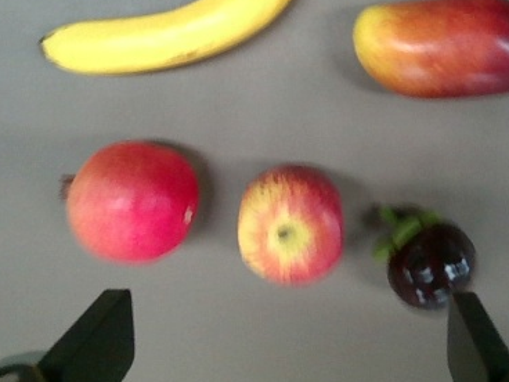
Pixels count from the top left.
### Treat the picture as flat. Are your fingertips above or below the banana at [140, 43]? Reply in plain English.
The fingertips appear below the banana at [140, 43] in the picture.

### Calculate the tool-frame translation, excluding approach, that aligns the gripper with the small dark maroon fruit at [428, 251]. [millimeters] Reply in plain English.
To line the gripper up with the small dark maroon fruit at [428, 251] in its own frame, it should move 76 mm right and 37 mm down.

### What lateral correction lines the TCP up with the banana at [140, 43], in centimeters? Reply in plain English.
To line the gripper up with the banana at [140, 43], it needs to move 10.5 cm left.

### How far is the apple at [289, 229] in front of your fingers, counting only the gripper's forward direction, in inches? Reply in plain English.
Depth-wise, along the approach, the apple at [289, 229] lies in front of the fingers by 6.1 in.

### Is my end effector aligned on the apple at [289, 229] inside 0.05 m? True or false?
True

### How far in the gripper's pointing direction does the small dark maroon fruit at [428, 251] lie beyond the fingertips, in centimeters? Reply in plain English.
The forward distance from the fingertips along the gripper's pointing direction to the small dark maroon fruit at [428, 251] is 17.3 cm.

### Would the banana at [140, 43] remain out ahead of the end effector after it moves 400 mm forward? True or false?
False

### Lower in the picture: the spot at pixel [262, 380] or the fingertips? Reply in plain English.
The spot at pixel [262, 380] is lower in the picture.

